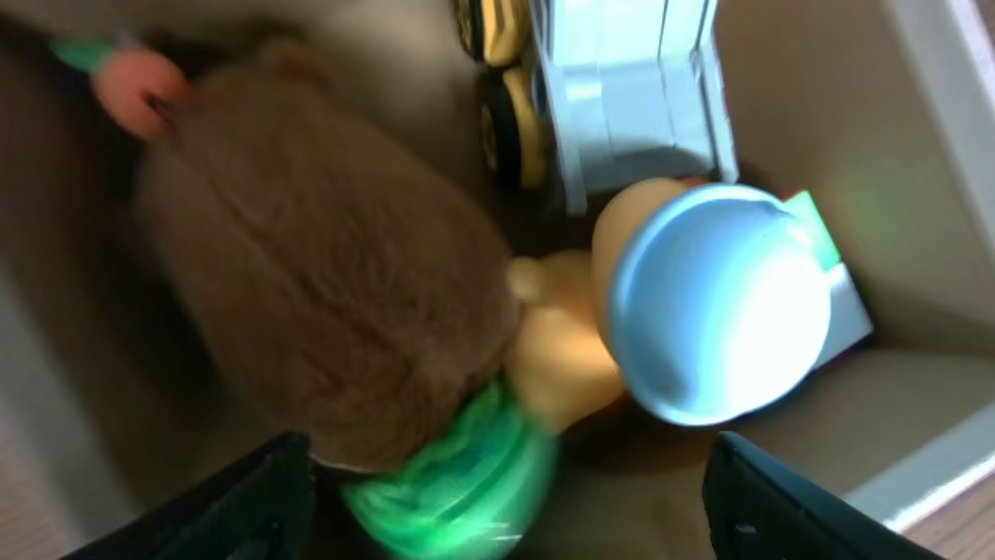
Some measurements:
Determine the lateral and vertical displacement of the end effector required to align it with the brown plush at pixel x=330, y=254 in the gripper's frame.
It's 0.04 m to the left and 0.03 m up in the gripper's frame.
